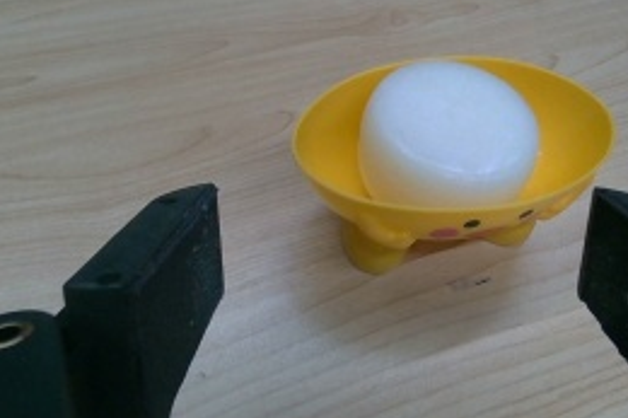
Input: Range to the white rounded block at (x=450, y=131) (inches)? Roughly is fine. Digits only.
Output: 7
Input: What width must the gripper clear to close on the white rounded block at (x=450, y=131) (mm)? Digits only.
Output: 64
